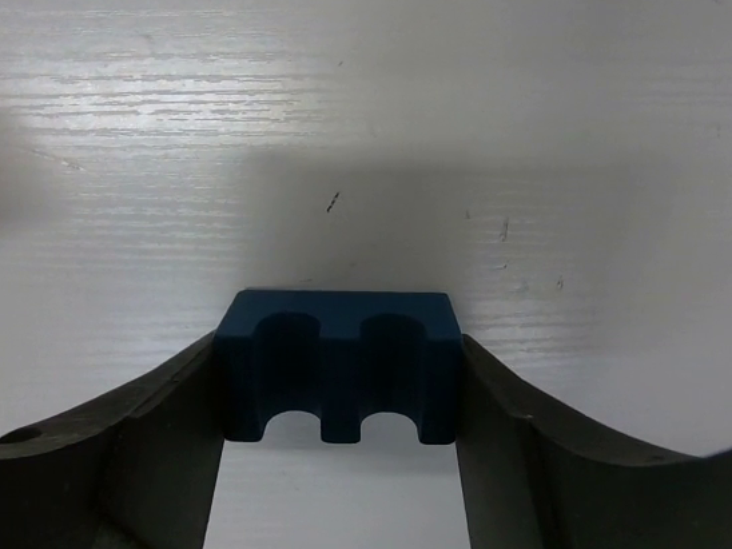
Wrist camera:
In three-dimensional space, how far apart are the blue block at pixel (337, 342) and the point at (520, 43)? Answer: 84 millimetres or so.
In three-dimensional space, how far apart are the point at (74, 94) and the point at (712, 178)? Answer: 165 millimetres or so.
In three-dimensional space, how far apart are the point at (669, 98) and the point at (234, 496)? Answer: 174 millimetres or so.
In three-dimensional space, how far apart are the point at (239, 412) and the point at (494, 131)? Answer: 95 millimetres or so.
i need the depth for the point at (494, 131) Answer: Looks like 132 millimetres.
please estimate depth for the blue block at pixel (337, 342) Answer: 124 millimetres, roughly.
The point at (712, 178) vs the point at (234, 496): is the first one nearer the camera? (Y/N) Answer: Y
